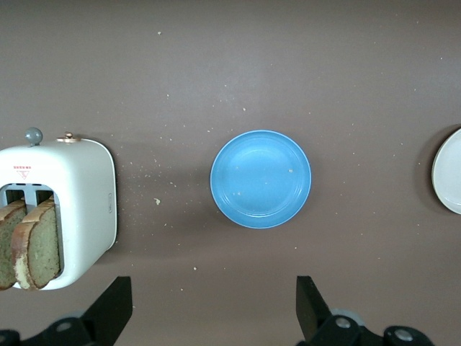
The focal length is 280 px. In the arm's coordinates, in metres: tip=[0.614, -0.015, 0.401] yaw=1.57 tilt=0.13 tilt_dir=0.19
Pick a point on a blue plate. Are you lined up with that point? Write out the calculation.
Blue plate: at (260, 179)
Spot straight below the gripper: (222, 164)
Error right in the picture ~ 0.075 m
Error up in the picture ~ -0.034 m
Picture right, in the arm's axes = (cos(yaw), sin(yaw)) = (cos(1.57), sin(1.57)) = (0.001, 1.000)
Picture up, in the arm's axes = (-sin(yaw), cos(yaw)) = (-1.000, 0.001)
Move = error right * picture right + error up * picture up = 0.075 * (0.001, 1.000) + (-0.034) * (-1.000, 0.001) = (0.034, 0.075) m
Goal = tip + move = (0.614, -0.015) + (0.034, 0.075) = (0.648, 0.060) m
Distance to move = sqrt(0.034**2 + 0.075**2) = 0.082 m
Lined up (within 0.02 m)? 0.082 >= 0.02, so no
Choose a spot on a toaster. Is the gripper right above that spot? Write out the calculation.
Toaster: at (69, 169)
Spot straight below the gripper: (222, 164)
Error right in the picture ~ -0.221 m
Error up in the picture ~ 0.023 m
Picture right, in the arm's axes = (cos(yaw), sin(yaw)) = (cos(1.57), sin(1.57)) = (0.001, 1.000)
Picture up, in the arm's axes = (-sin(yaw), cos(yaw)) = (-1.000, 0.001)
Move = error right * picture right + error up * picture up = -0.221 * (0.001, 1.000) + 0.023 * (-1.000, 0.001) = (-0.023, -0.221) m
Goal = tip + move = (0.614, -0.015) + (-0.023, -0.221) = (0.591, -0.236) m
Distance to move = sqrt((-0.023)**2 + (-0.221)**2) = 0.222 m
Lined up (within 0.02 m)? 0.222 >= 0.02, so no
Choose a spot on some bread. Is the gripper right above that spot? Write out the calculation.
Bread: at (34, 239)
Spot straight below the gripper: (222, 164)
Error right in the picture ~ -0.244 m
Error up in the picture ~ -0.057 m
Picture right, in the arm's axes = (cos(yaw), sin(yaw)) = (cos(1.57), sin(1.57)) = (0.001, 1.000)
Picture up, in the arm's axes = (-sin(yaw), cos(yaw)) = (-1.000, 0.001)
Move = error right * picture right + error up * picture up = -0.244 * (0.001, 1.000) + (-0.057) * (-1.000, 0.001) = (0.057, -0.244) m
Goal = tip + move = (0.614, -0.015) + (0.057, -0.244) = (0.671, -0.259) m
Distance to move = sqrt(0.057**2 + (-0.244)**2) = 0.251 m
Lined up (within 0.02 m)? 0.251 >= 0.02, so no
